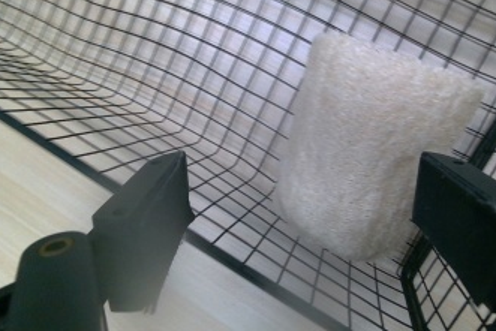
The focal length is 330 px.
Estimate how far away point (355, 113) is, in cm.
10.8
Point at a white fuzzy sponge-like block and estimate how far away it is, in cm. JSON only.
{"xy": [384, 108], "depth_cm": 10.5}
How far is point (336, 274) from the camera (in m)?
0.18
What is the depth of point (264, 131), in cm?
18.5
